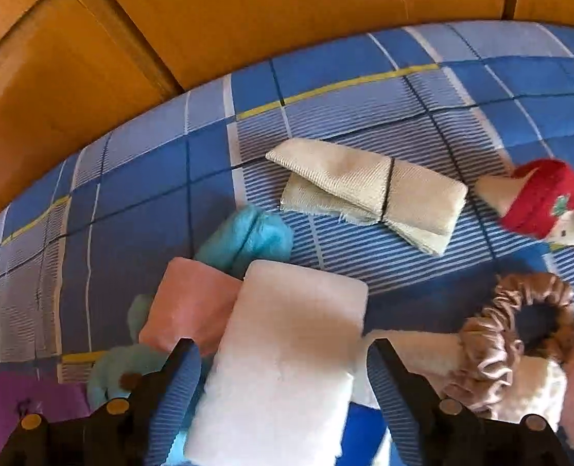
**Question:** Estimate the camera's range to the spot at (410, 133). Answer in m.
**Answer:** 0.186 m

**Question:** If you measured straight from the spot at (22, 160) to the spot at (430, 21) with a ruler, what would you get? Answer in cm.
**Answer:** 49.1 cm

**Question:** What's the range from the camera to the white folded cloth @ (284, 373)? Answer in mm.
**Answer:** 111 mm

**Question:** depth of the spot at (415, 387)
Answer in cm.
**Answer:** 7.8 cm

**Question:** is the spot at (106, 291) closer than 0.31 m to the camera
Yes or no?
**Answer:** yes

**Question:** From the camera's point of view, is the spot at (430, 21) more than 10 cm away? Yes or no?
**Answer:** yes

